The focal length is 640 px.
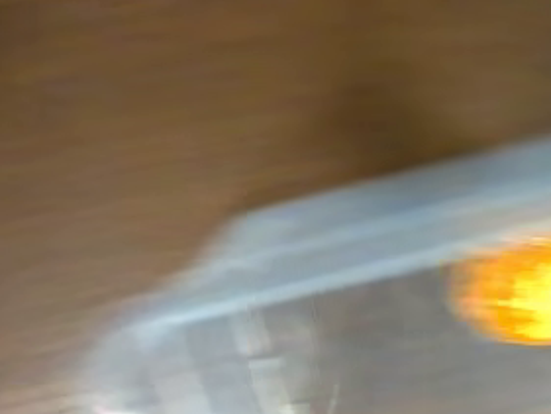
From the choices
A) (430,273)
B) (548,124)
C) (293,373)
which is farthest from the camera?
(293,373)

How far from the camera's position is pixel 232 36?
225 millimetres

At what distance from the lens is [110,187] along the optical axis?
247mm

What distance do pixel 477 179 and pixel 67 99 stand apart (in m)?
0.149

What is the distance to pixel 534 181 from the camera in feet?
0.727

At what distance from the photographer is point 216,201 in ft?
0.796

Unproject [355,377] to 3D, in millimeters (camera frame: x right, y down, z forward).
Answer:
(33, 69, 255)

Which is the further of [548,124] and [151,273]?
[151,273]

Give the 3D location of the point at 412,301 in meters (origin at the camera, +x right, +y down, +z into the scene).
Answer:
(0.054, 0.037, 0.241)

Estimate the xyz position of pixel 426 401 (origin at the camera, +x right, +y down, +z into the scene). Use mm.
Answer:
(62, 80, 253)

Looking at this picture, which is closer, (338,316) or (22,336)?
(338,316)

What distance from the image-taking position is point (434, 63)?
21.6cm

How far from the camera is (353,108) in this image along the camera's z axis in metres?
0.225

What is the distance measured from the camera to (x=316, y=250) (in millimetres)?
242

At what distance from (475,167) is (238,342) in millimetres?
116

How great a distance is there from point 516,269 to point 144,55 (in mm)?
145

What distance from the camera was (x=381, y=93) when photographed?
0.727 feet

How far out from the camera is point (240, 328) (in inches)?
10.09

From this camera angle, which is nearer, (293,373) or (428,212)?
(428,212)

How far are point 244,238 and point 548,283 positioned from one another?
11.5 cm

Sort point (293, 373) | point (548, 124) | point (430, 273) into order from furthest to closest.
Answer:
point (293, 373) → point (430, 273) → point (548, 124)

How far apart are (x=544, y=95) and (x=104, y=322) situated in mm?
189

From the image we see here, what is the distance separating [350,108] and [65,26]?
0.331 feet
